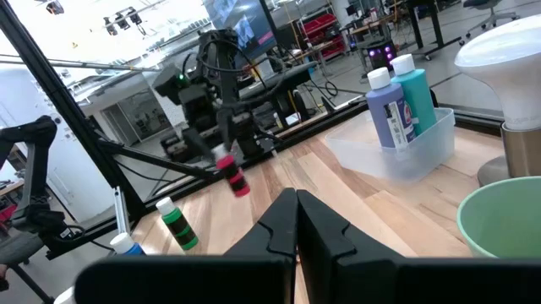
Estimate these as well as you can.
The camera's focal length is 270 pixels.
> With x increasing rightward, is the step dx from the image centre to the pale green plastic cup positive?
yes
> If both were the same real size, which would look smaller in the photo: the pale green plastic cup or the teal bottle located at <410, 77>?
the teal bottle
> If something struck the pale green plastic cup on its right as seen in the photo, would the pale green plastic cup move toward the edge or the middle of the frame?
the middle
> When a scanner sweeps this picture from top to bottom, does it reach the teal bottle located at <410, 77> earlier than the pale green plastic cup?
yes
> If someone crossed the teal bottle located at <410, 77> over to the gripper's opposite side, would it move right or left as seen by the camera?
left
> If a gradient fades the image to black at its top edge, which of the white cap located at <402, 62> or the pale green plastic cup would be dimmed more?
the white cap
